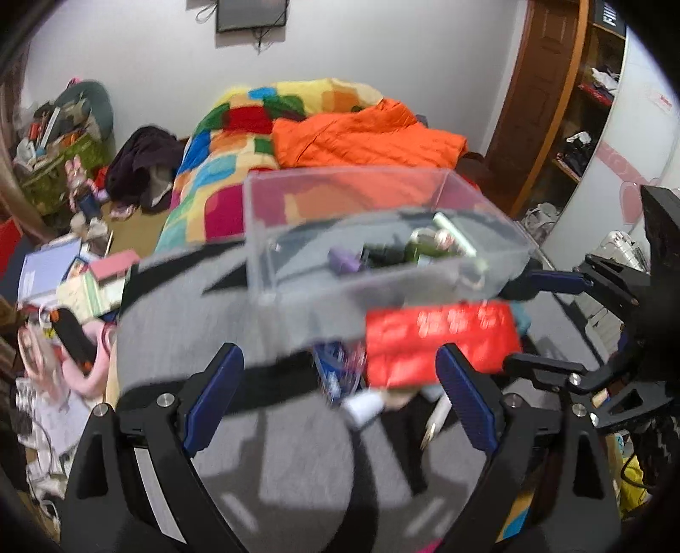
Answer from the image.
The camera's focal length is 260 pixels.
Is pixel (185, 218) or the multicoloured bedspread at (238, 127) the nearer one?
pixel (185, 218)
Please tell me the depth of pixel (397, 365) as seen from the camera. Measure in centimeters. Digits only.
16.3
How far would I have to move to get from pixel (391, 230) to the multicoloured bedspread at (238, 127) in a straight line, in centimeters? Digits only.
62.3
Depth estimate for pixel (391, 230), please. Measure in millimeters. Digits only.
319
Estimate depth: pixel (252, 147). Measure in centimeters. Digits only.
61.6
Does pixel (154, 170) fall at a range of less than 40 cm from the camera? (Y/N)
N
